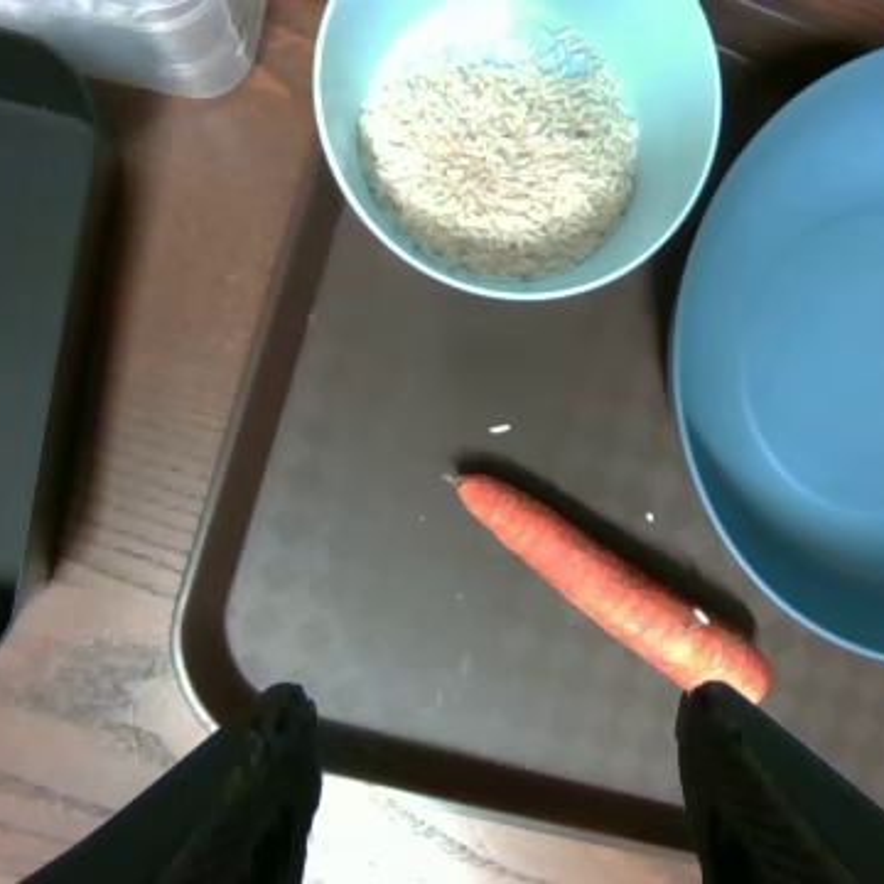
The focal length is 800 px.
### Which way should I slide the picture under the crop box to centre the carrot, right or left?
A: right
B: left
B

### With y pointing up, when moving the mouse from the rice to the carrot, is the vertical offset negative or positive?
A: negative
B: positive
A

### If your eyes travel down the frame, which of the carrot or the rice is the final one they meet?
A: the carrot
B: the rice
A

